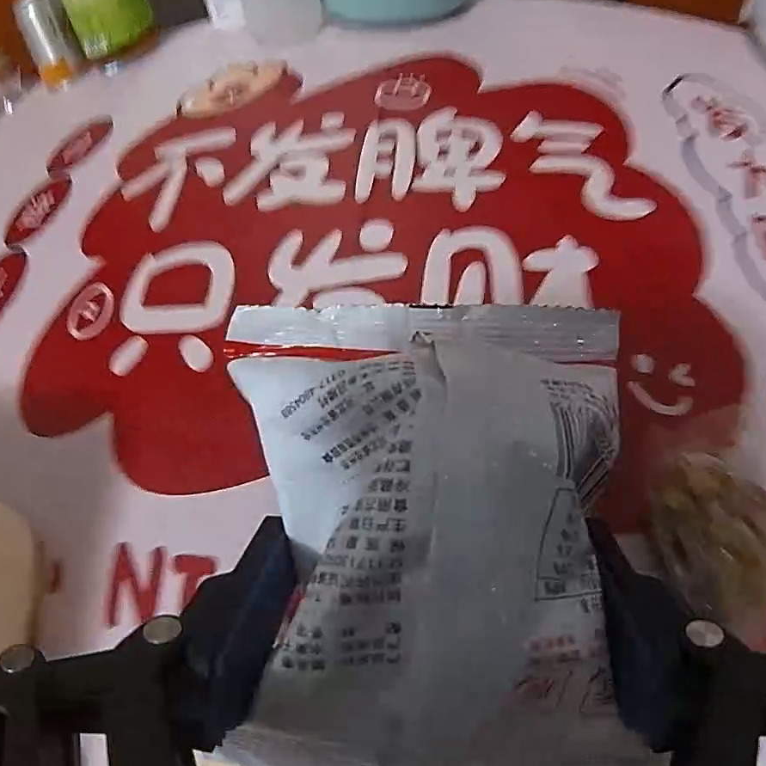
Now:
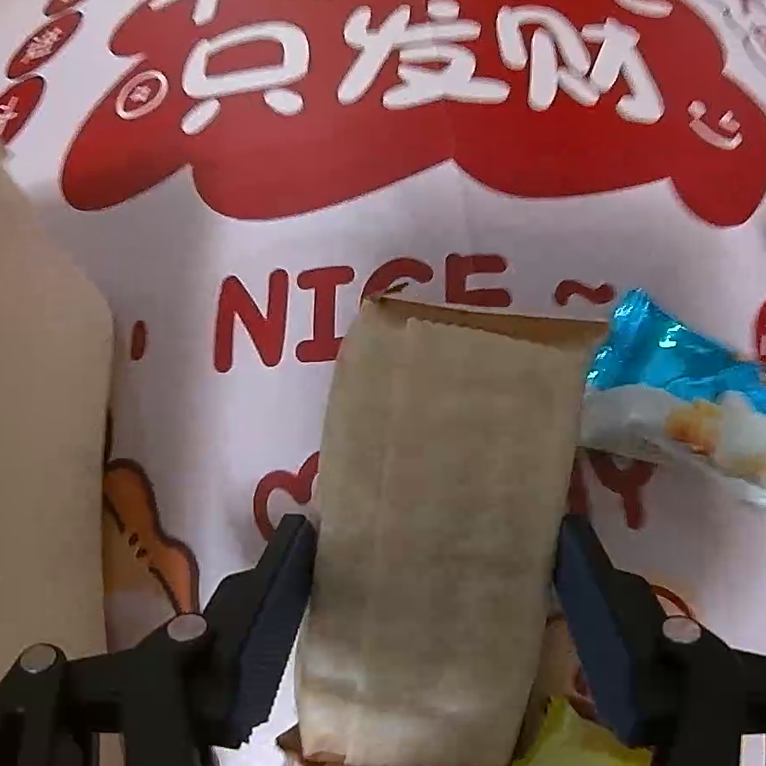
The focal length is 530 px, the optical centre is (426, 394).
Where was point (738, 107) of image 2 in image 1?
[701, 348]
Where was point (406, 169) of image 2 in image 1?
hidden
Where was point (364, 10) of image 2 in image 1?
[296, 234]
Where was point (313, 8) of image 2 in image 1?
[252, 225]
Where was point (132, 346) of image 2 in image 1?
[50, 580]
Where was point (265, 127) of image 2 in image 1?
[175, 383]
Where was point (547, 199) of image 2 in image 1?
hidden
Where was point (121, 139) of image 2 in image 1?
[67, 363]
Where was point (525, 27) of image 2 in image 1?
[459, 259]
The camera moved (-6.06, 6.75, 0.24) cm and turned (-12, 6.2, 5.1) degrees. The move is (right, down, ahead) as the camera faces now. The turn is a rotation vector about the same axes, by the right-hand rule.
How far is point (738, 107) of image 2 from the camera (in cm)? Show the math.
Same point in image 1: (701, 348)
Lens distortion: too large to triangulate
Estimated depth: about 18.9 cm
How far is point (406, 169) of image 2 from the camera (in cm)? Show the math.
Same point in image 1: hidden, so can't triangulate
Estimated depth: about 16.9 cm
